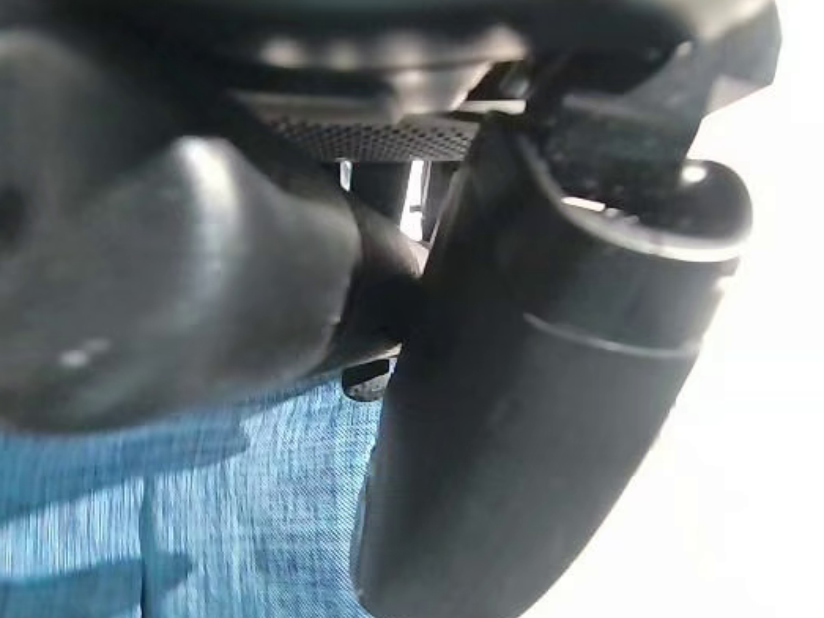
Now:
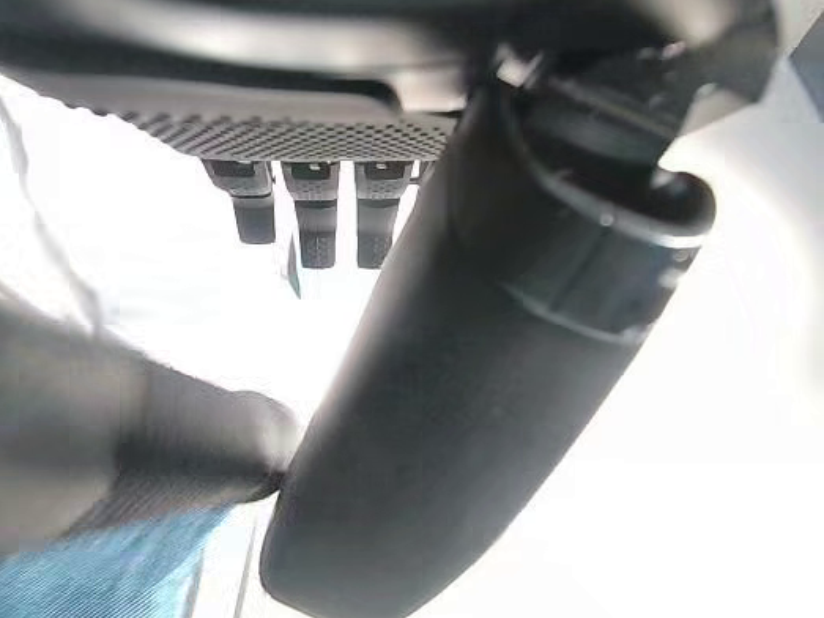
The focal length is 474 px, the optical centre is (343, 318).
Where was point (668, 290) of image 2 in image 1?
on the gripper
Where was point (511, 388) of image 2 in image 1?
moved
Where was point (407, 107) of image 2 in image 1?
on the gripper
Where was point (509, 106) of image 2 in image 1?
on the gripper
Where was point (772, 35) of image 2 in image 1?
on the gripper
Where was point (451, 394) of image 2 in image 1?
moved
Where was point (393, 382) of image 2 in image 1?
moved
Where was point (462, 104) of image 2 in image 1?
on the gripper
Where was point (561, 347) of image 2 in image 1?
on the gripper
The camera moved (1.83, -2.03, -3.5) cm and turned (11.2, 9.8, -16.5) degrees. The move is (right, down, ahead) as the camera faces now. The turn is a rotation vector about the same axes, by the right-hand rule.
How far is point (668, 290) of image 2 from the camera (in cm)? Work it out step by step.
In image 1: it moves with the camera, so can't triangulate
Estimated depth ≈ 5.9 cm
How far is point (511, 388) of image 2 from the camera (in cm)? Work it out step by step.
In image 1: it moved, so can't triangulate
Estimated depth ≈ 6.4 cm
